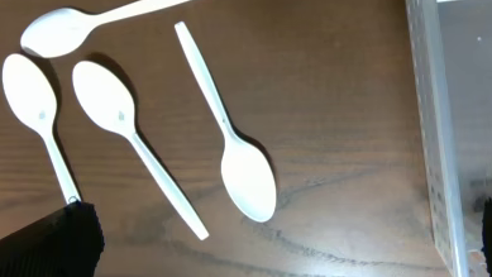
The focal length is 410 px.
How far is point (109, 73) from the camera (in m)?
0.32
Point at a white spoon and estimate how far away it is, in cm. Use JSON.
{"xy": [101, 92], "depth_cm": 32.4}
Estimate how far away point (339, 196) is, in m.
0.32
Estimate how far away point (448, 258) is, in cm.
26.5
